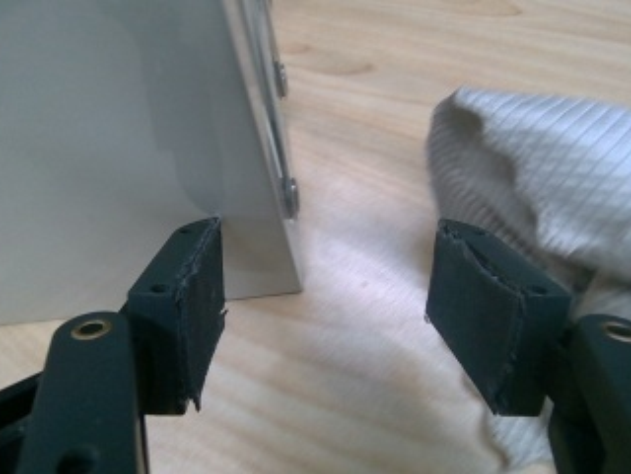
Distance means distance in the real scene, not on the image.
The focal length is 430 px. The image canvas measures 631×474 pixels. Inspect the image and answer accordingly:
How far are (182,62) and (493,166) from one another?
0.09 m

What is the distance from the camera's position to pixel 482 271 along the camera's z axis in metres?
0.08

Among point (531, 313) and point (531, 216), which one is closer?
point (531, 313)

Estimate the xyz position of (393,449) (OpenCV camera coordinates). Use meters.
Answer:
(0.021, 0.059, 0.119)

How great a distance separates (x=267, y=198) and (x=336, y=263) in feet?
0.18

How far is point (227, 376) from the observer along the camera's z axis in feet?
0.43

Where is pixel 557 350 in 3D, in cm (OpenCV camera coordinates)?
(4.0, 1.9, 7.2)

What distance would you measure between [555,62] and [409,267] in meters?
0.12

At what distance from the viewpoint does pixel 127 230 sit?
10.5 centimetres

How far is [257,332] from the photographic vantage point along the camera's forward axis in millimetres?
138

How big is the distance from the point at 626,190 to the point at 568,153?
0.01 m

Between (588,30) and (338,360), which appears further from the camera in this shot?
(588,30)

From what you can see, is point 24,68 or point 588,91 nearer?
point 24,68

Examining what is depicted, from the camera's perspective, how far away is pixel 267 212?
4.08 inches

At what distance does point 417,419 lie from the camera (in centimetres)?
12.3

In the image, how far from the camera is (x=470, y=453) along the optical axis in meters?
0.12

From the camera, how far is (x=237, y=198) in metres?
0.10
